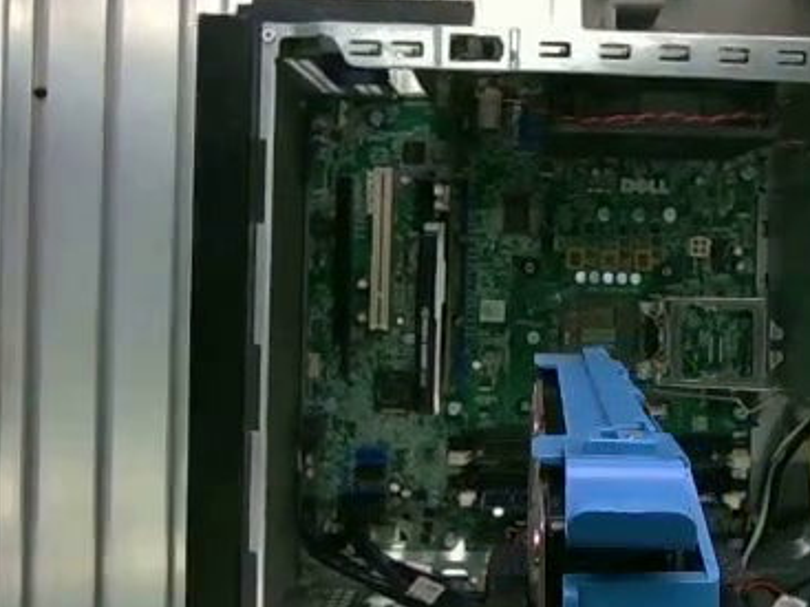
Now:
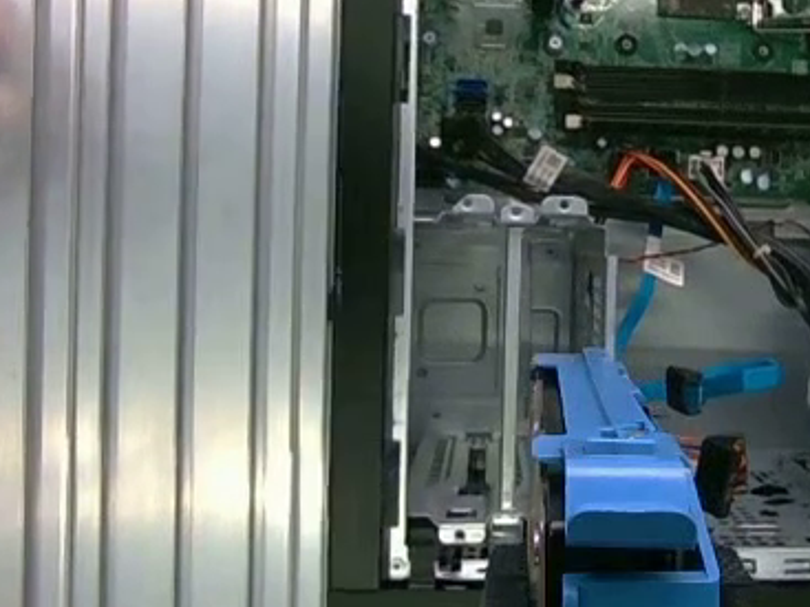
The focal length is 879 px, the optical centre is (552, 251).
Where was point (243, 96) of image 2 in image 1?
[153, 448]
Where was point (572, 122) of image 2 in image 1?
[467, 499]
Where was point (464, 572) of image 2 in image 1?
out of view
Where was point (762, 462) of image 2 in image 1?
out of view
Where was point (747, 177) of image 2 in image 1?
hidden
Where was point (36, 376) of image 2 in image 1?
out of view
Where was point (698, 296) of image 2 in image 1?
out of view
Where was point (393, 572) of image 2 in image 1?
out of view
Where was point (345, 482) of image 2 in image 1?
out of view
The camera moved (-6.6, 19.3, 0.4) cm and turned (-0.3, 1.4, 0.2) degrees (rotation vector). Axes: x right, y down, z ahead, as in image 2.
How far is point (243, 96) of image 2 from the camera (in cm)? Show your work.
Match in image 1: (153, 448)
Lens distortion: small
Corrected for the turn = (153, 448) rotated by (0.3, -1.4, -0.2) degrees = (128, 447)
Disparity in y = 447 − 96 = 351 px
Pixels from centre = 447 − 251 = 196 px
Depth = (focal length × move down − pixels from centre × move ahead) ÷ disparity = (879 × 19.3 − 196 × 0.4) ÷ 351 = (16964.7 − 78.4) ÷ 351 = 16886.3 ÷ 351 = 48.1 cm
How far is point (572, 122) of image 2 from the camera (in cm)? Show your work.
Match in image 1: (467, 499)
Lens distortion: small
Corrected for the turn = (467, 499) rotated by (0.3, -1.4, -0.2) degrees = (446, 495)
Disparity in y = 495 − 122 = 373 px
Pixels from centre = 495 − 251 = 244 px
Depth = (focal length × move down − pixels from centre × move ahead) ÷ disparity = (879 × 19.3 − 244 × 0.4) ÷ 373 = (16964.7 − 97.6) ÷ 373 = 16867.1 ÷ 373 = 45.2 cm
